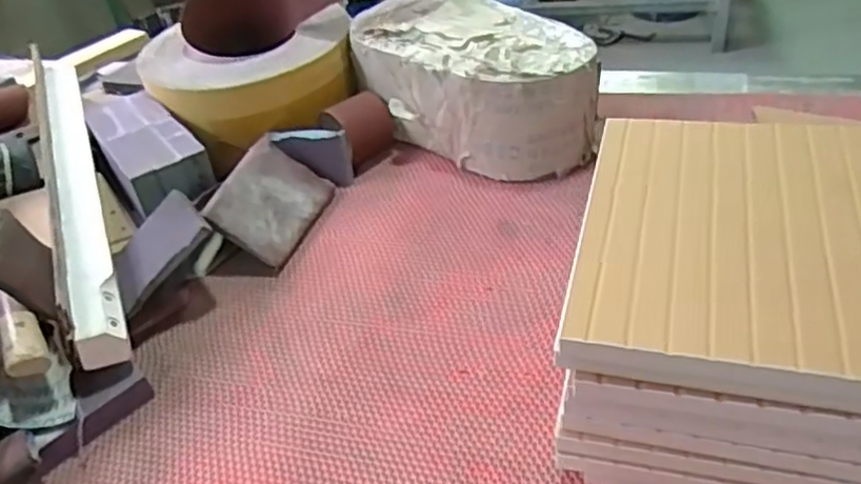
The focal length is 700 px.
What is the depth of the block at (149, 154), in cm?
74.7
